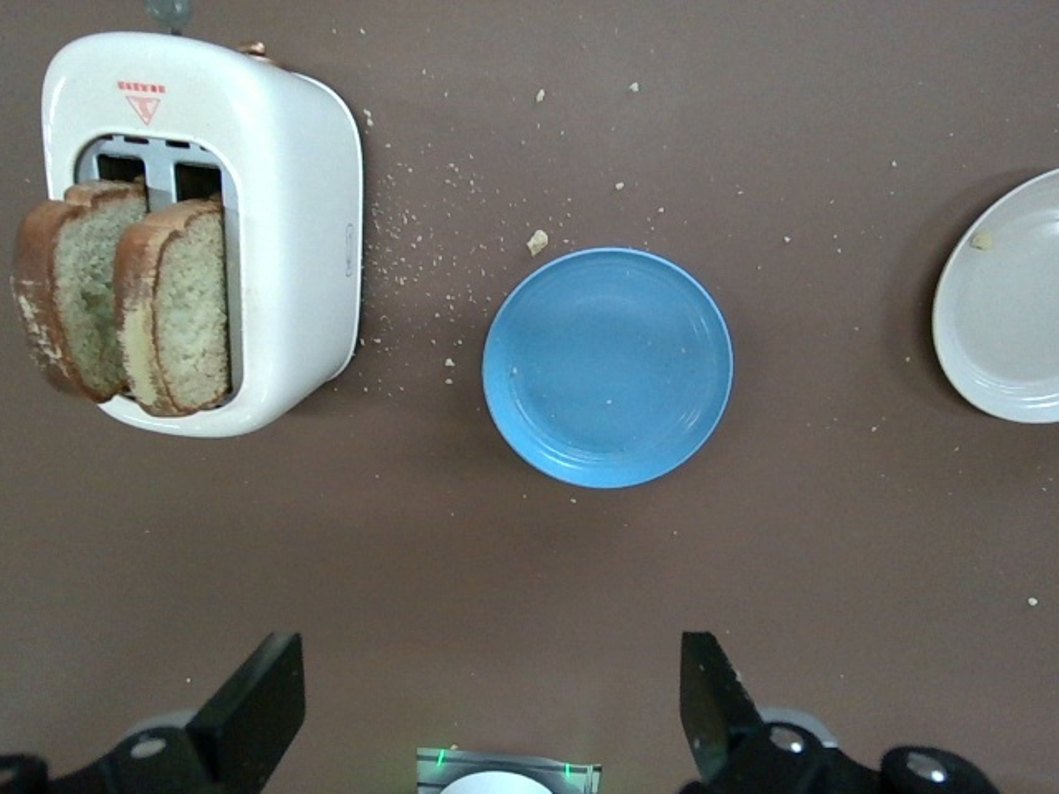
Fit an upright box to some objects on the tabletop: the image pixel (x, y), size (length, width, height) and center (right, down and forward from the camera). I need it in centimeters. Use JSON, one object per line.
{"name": "blue plate", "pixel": [604, 368], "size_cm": [19.2, 19.0, 2.0], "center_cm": [6.2, -2.1, 51.9]}

